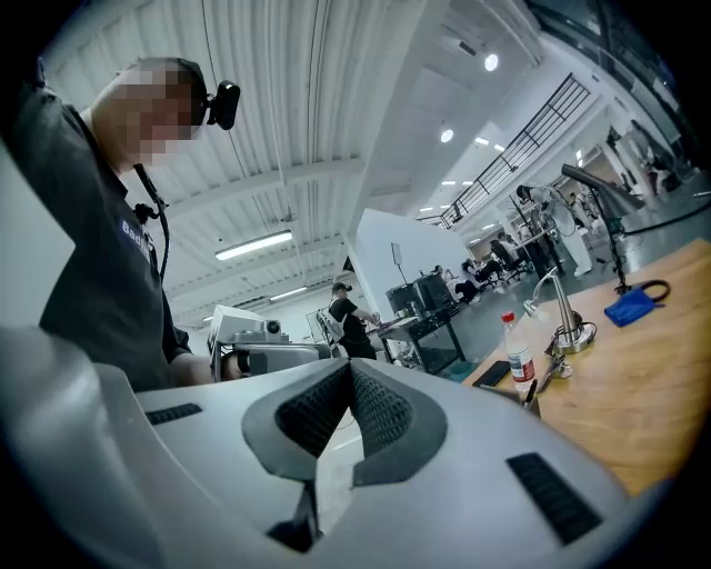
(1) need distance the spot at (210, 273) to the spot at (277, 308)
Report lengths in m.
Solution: approx. 2.232 meters
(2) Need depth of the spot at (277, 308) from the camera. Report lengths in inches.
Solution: approx. 188.4 inches
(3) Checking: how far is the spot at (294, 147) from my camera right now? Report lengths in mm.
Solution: approx. 1405 millimeters
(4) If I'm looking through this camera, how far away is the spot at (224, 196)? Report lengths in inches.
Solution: approx. 54.4 inches
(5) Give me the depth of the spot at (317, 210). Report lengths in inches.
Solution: approx. 100.7 inches
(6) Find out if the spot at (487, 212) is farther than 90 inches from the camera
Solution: yes
